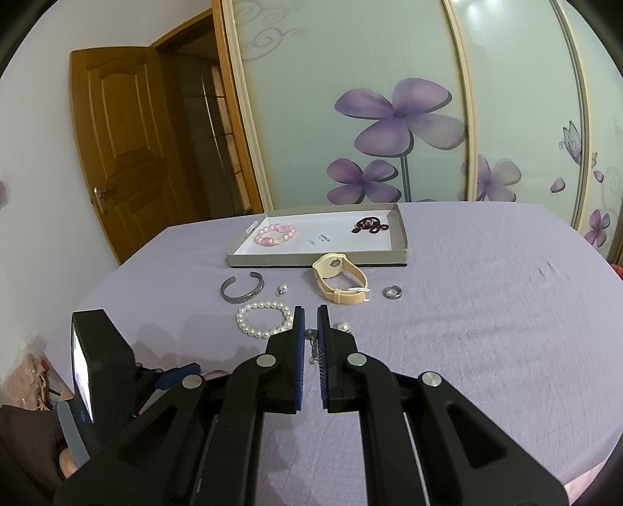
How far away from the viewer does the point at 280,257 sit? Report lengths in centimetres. It's roughly 36.8 centimetres from the lens.
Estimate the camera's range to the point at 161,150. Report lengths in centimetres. I'd estimate 141.1 centimetres.
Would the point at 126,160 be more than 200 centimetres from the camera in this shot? No
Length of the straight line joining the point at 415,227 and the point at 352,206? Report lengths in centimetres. Roughly 14.1 centimetres in a straight line.
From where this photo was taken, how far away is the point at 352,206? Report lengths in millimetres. The depth is 497 millimetres.
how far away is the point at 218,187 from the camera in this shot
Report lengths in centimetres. About 232.2 centimetres.
